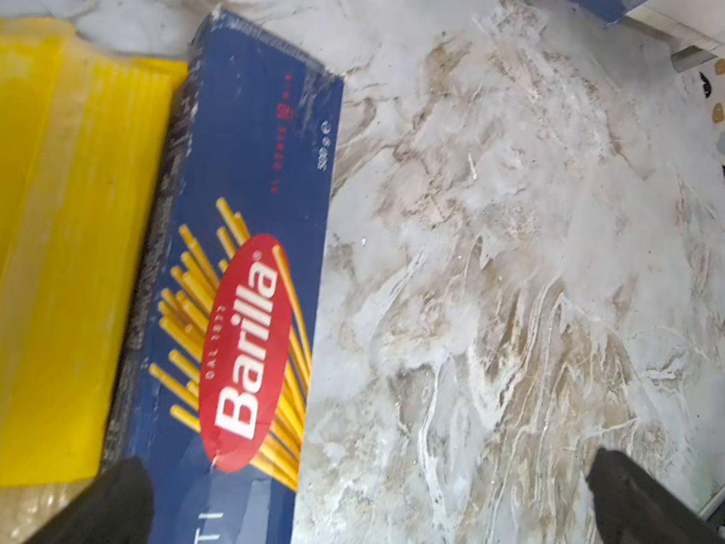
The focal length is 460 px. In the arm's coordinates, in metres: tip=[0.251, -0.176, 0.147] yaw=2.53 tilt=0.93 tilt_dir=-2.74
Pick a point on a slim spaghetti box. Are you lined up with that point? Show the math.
Slim spaghetti box: at (207, 416)
Going straight down, the gripper lands at: (224, 427)
Offset right in the picture ≈ -0.006 m
Offset up in the picture ≈ 0.004 m
Picture right, in the arm's axes = (cos(yaw), sin(yaw)) = (cos(2.53), sin(2.53)) = (-0.819, 0.574)
Picture up, in the arm's axes = (-sin(yaw), cos(yaw)) = (-0.574, -0.819)
Move = offset right · picture right + offset up · picture up = -0.006 · (-0.819, 0.574) + 0.004 · (-0.574, -0.819) = (0.003, -0.007) m
Goal = tip + move = (0.251, -0.176) + (0.003, -0.007) = (0.254, -0.183) m
Length of the move = √(0.003² + (-0.007)²) = 0.008 m
Lined up (within 0.02 m)? 0.008 < 0.02, so yes
